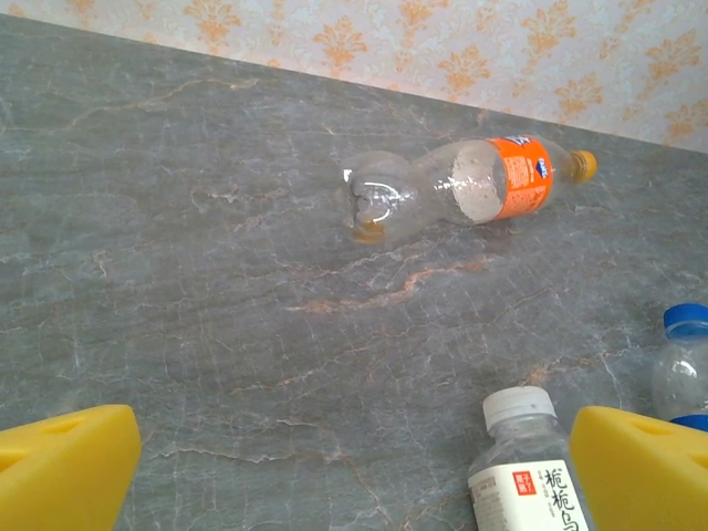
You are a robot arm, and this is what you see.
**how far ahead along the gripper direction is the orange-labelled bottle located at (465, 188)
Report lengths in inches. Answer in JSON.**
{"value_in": 10.2}

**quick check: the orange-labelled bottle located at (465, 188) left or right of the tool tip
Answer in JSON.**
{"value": "right"}

